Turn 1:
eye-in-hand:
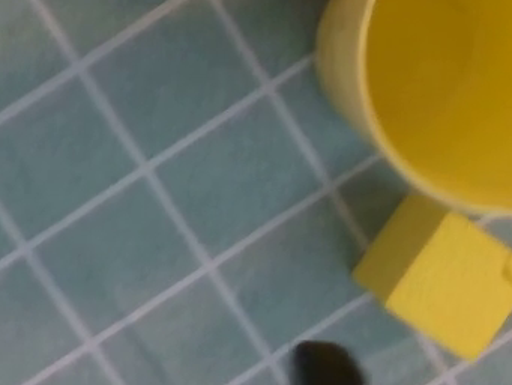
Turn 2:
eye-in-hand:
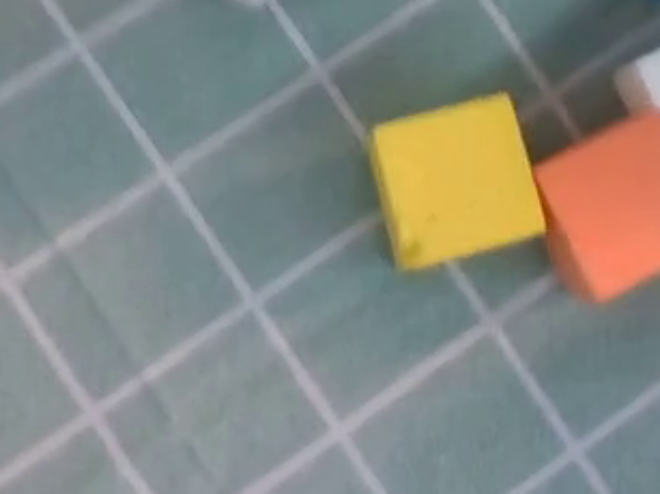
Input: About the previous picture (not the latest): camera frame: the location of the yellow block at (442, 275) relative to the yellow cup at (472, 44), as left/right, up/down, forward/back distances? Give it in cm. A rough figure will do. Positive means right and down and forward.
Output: -2, 8, -2
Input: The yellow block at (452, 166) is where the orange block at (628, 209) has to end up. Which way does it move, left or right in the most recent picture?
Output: left
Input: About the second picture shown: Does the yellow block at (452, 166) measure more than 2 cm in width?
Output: yes
